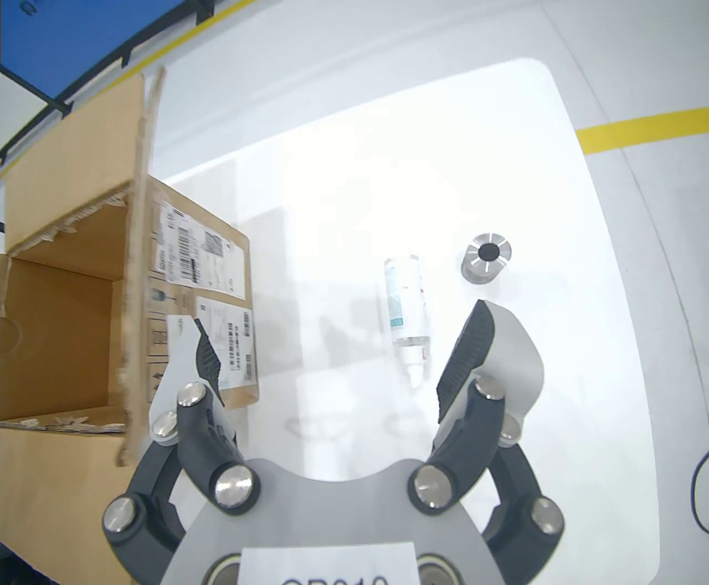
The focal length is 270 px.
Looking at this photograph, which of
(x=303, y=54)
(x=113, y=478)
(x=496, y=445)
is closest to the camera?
(x=496, y=445)

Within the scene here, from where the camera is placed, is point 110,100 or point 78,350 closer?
point 110,100

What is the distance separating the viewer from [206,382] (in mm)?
88

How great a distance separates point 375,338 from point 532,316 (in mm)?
170

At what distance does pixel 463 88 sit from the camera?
0.336 metres

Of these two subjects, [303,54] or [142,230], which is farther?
[303,54]

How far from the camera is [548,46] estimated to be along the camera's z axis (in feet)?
3.098

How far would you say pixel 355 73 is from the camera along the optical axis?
3.866 ft

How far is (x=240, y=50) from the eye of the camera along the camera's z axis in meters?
1.444

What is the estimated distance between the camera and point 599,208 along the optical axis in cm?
26.9

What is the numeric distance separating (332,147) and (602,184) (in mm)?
934

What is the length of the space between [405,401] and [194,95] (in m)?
1.976

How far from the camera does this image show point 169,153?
142.6cm

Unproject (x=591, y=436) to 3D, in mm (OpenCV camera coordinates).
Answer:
(231, 140, 240)

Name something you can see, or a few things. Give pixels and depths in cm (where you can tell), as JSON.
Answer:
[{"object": "clear bottle", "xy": [408, 299]}, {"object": "white table", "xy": [344, 165], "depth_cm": 37.1}]

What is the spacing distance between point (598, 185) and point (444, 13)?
3.407 ft

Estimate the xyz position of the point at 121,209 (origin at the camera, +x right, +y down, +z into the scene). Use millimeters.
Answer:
(-246, -87, 276)

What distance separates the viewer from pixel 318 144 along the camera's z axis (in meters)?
0.391
